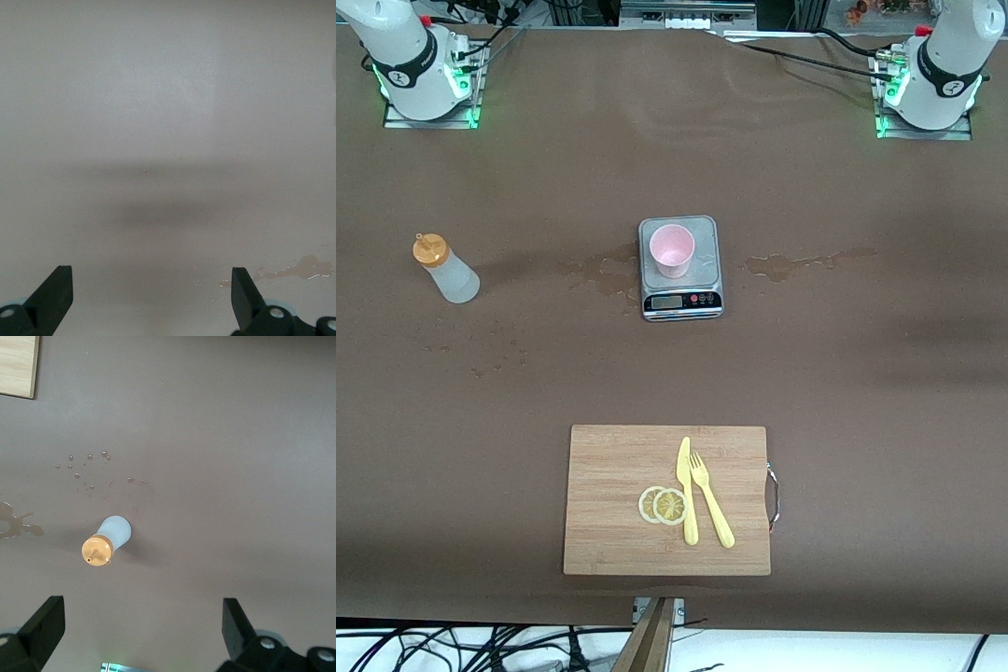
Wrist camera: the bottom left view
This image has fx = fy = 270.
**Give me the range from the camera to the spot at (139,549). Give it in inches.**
25.3 inches

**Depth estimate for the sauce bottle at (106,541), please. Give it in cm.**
48.3 centimeters

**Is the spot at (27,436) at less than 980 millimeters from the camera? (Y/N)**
Y

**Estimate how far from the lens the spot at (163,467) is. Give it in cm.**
61.0 centimeters

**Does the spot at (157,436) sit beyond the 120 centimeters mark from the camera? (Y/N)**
N

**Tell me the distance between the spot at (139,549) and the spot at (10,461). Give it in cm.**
36.4 centimeters

